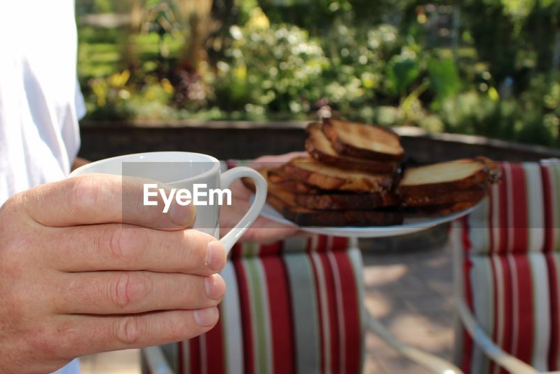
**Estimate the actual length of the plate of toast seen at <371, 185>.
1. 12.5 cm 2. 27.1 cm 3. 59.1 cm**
2. 27.1 cm

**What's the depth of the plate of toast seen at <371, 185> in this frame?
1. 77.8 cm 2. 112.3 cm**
2. 112.3 cm

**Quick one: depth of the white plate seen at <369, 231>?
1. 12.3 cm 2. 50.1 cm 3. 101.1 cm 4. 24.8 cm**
3. 101.1 cm

